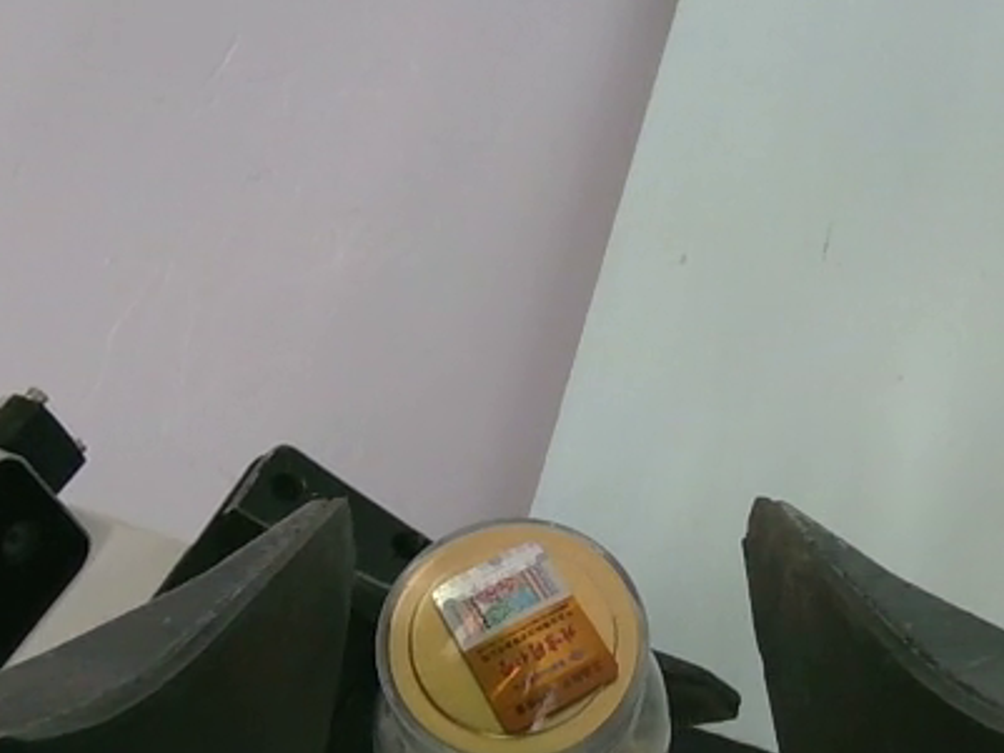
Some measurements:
**What gripper opening do I need for the label located at (534, 651) in centimeters?**
2.0

